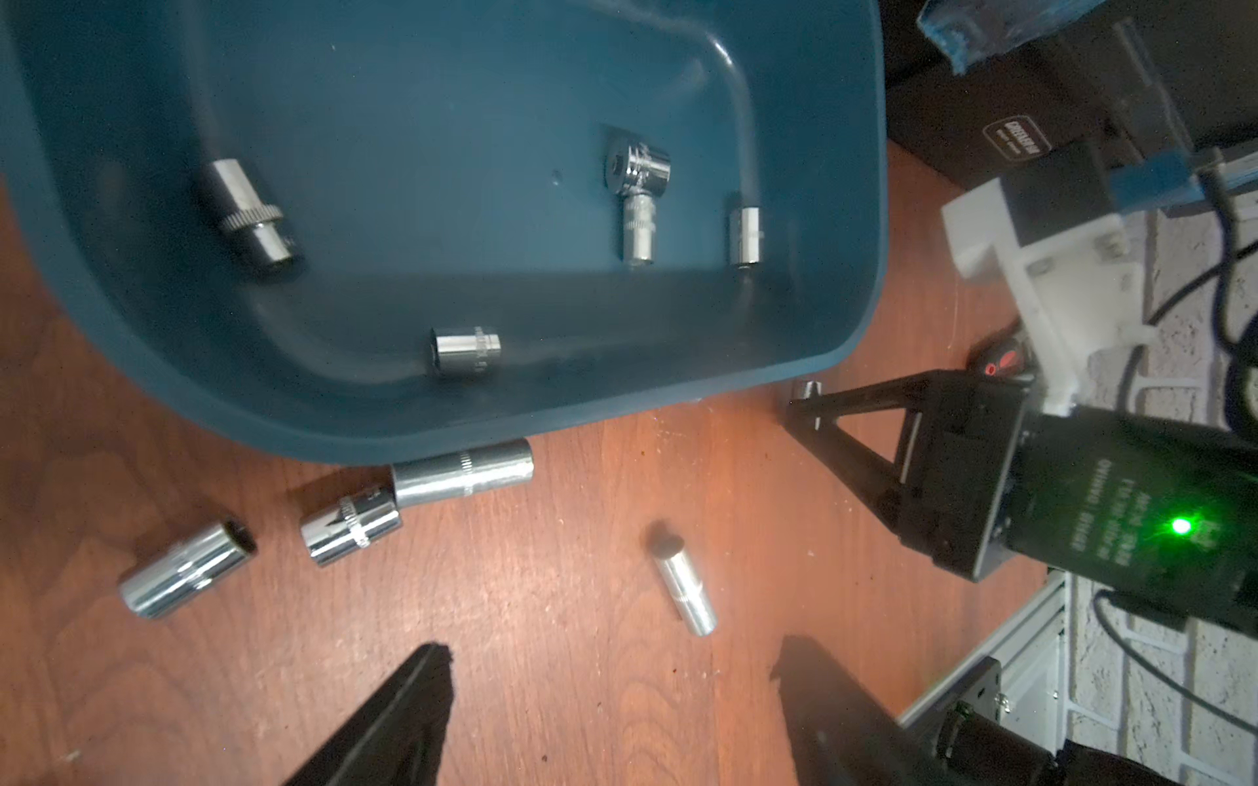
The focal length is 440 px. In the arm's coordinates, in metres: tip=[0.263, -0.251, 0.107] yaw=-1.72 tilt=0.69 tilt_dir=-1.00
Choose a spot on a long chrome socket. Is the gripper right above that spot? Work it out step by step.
Long chrome socket: at (463, 473)
Where the gripper would land: (495, 523)
Error right in the image ≈ -0.016 m
Error up in the image ≈ 0.023 m
Image right, in the arm's axes = (cos(yaw), sin(yaw)) = (cos(-1.72), sin(-1.72)) = (-0.149, -0.989)
Image up, in the arm's axes = (-sin(yaw), cos(yaw)) = (0.989, -0.149)
Move = error right × image right + error up × image up = -0.016 × (-0.149, -0.989) + 0.023 × (0.989, -0.149) = (0.025, 0.012) m
New position = tip + move = (0.263, -0.251) + (0.025, 0.012) = (0.288, -0.239) m
Length of the move = √(0.025² + 0.012²) = 0.028 m
Lined up (within 0.02 m)? 0.028 ≥ 0.02, so no
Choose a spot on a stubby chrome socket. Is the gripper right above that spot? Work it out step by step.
Stubby chrome socket: at (350, 527)
Where the gripper would land: (495, 523)
Error right in the image ≈ -0.049 m
Error up in the image ≈ 0.011 m
Image right, in the arm's axes = (cos(yaw), sin(yaw)) = (cos(-1.72), sin(-1.72)) = (-0.149, -0.989)
Image up, in the arm's axes = (-sin(yaw), cos(yaw)) = (0.989, -0.149)
Move = error right × image right + error up × image up = -0.049 × (-0.149, -0.989) + 0.011 × (0.989, -0.149) = (0.018, 0.047) m
New position = tip + move = (0.263, -0.251) + (0.018, 0.047) = (0.281, -0.204) m
Length of the move = √(0.018² + 0.047²) = 0.050 m
Lined up (within 0.02 m)? 0.050 ≥ 0.02, so no
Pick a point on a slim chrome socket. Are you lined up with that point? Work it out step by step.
Slim chrome socket: at (684, 578)
Where the gripper would land: (495, 523)
Error right in the image ≈ 0.086 m
Error up in the image ≈ -0.036 m
Image right, in the arm's axes = (cos(yaw), sin(yaw)) = (cos(-1.72), sin(-1.72)) = (-0.149, -0.989)
Image up, in the arm's axes = (-sin(yaw), cos(yaw)) = (0.989, -0.149)
Move = error right × image right + error up × image up = 0.086 × (-0.149, -0.989) + (-0.036) × (0.989, -0.149) = (-0.048, -0.080) m
New position = tip + move = (0.263, -0.251) + (-0.048, -0.080) = (0.215, -0.331) m
Length of the move = √((-0.048)² + (-0.080)²) = 0.093 m
Lined up (within 0.02 m)? 0.093 ≥ 0.02, so no
